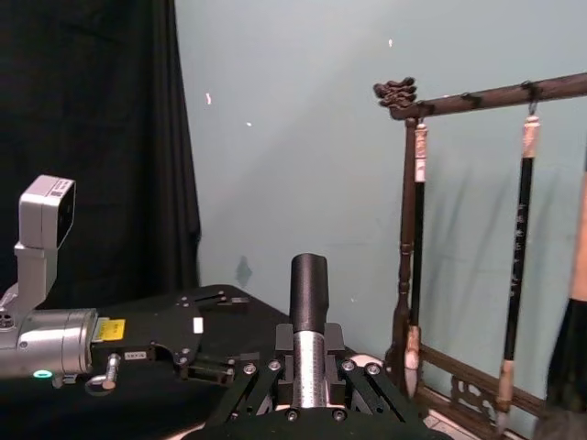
Measured in 3D, the distance from the point at x=84, y=335 to the point at x=107, y=130 is 26.1 inches.
The point at x=262, y=20 and the point at x=84, y=335 differ in depth, and the closer of them is the point at x=84, y=335.
Comparing the point at x=65, y=230 and the point at x=107, y=130, the more distant object is the point at x=107, y=130.
